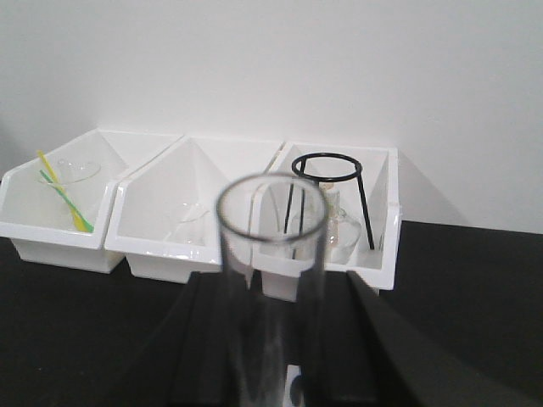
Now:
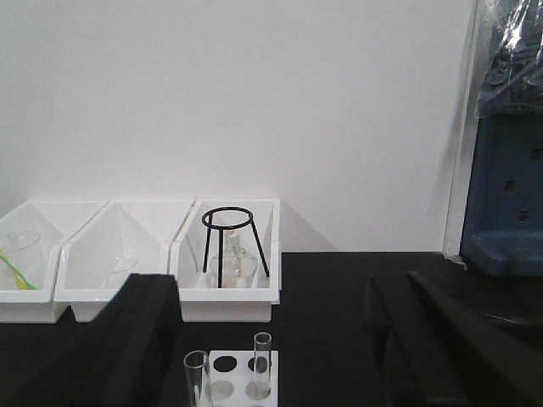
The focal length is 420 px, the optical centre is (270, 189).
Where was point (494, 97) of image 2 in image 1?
out of view
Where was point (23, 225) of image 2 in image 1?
[87, 156]
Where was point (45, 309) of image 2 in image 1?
[97, 256]
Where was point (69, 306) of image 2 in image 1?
[124, 257]
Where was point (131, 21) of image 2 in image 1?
out of view
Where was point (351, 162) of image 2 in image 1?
[513, 101]
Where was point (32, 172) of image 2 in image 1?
[101, 95]
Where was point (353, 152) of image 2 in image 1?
[518, 86]
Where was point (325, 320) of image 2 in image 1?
[457, 323]
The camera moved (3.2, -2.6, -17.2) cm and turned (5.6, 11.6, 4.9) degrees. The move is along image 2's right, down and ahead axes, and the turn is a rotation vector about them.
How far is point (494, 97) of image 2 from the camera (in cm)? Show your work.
Match in image 1: out of view, so can't triangulate
Depth ~ 61.2 cm
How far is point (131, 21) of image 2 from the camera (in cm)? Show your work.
Match in image 1: out of view, so can't triangulate
Depth ~ 67.7 cm
